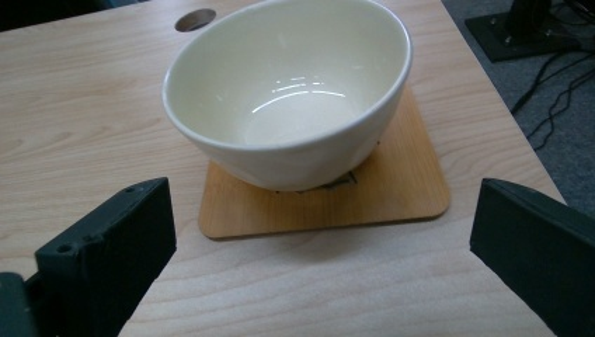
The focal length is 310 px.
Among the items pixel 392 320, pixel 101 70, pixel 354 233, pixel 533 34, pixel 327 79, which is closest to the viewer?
pixel 392 320

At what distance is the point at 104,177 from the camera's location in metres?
0.221

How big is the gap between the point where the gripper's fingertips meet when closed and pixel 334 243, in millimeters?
58

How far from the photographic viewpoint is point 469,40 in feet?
4.075

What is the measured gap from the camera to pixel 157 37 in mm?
339

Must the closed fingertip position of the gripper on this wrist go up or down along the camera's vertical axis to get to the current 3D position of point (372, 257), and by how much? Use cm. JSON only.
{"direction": "down", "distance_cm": 3.8}

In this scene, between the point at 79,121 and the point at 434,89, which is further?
the point at 79,121

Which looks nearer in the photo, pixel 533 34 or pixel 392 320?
pixel 392 320

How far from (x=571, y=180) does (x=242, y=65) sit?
3.385 feet

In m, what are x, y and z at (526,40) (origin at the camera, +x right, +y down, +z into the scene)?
(0.884, -0.493, 1.163)

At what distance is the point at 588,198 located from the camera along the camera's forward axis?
0.804 metres

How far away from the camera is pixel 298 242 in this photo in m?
0.163

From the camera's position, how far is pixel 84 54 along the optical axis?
0.350 metres

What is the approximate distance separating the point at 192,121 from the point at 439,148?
5.57 inches

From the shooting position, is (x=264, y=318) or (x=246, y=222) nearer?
(x=264, y=318)

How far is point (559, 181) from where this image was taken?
847mm

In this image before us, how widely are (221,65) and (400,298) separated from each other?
0.529 ft

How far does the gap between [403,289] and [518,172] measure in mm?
91

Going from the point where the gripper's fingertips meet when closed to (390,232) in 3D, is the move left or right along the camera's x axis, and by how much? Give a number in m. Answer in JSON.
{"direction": "right", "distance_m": 0.039}

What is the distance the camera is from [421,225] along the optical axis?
0.510ft

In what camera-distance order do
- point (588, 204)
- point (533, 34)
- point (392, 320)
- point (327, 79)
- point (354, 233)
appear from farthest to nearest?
point (533, 34) → point (588, 204) → point (327, 79) → point (354, 233) → point (392, 320)

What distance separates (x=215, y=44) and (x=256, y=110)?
1.85 inches

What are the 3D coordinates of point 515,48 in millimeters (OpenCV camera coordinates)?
(831, -455, 1149)

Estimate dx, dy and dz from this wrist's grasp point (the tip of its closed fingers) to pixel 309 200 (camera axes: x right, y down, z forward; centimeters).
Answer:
(-0.2, 1.1, 6.0)

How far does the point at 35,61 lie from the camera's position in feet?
1.197

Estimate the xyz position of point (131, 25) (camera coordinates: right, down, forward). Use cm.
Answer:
(-20.4, -17.5, 37.3)

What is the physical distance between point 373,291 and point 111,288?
0.370ft
